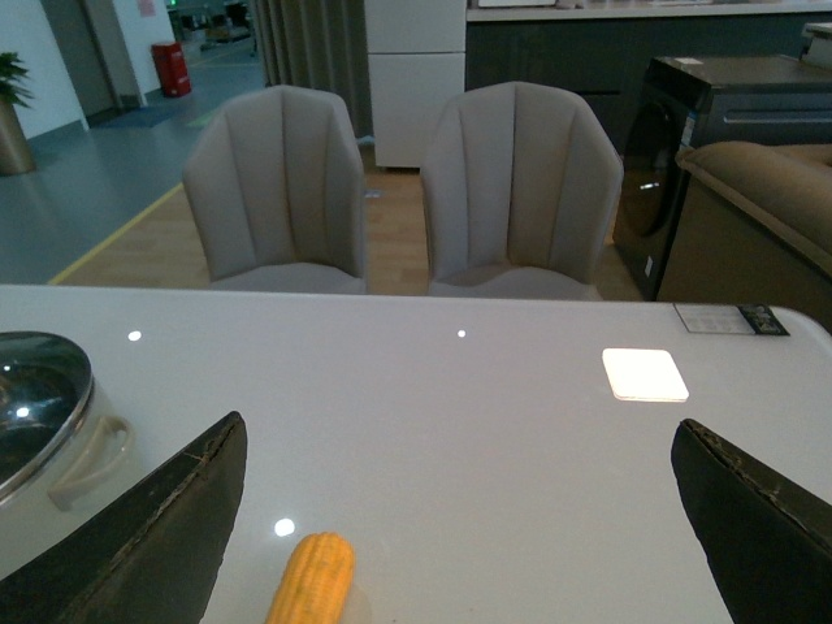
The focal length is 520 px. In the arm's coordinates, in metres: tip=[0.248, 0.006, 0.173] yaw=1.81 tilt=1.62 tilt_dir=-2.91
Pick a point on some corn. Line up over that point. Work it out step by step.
Corn: at (313, 584)
Where the gripper would land: below the picture
Offset right in the picture ≈ -0.090 m
Offset up in the picture ≈ 0.164 m
Picture right, in the arm's axes = (cos(yaw), sin(yaw)) = (cos(1.81), sin(1.81)) = (-0.237, 0.972)
Picture up, in the arm's axes = (-sin(yaw), cos(yaw)) = (-0.972, -0.237)
Move = offset right * picture right + offset up * picture up = -0.090 * (-0.237, 0.972) + 0.164 * (-0.972, -0.237) = (-0.138, -0.126) m
Target = tip + move = (0.248, 0.006) + (-0.138, -0.126) = (0.110, -0.120) m
Length of the move = sqrt((-0.138)^2 + (-0.126)^2) = 0.187 m
Already lined up (within 0.02 m)? 0.187 >= 0.02, so no
